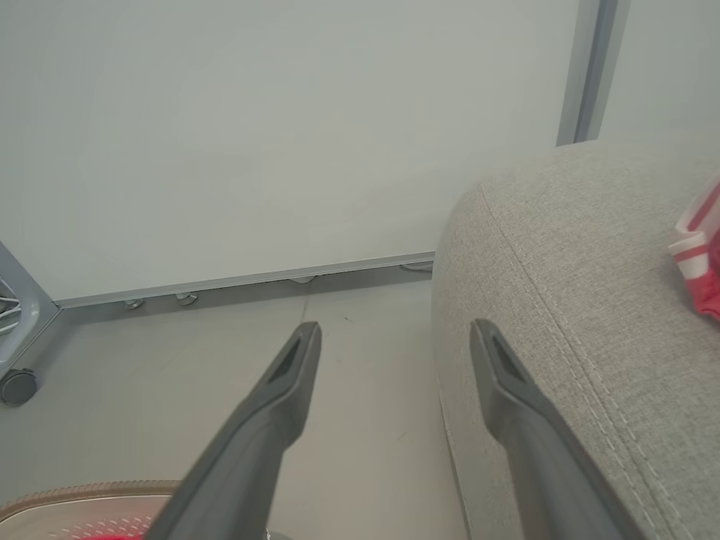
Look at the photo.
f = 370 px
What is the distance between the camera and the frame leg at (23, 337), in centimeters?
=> Close to 66.0 centimeters.
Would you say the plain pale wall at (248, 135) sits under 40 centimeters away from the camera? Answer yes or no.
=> no
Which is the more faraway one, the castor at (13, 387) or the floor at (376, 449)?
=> The castor.
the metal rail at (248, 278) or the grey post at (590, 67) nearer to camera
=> Pretty sure it's the grey post.
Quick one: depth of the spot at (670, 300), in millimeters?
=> 145 millimeters.
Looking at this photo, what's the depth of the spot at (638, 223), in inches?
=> It's 7.3 inches away.
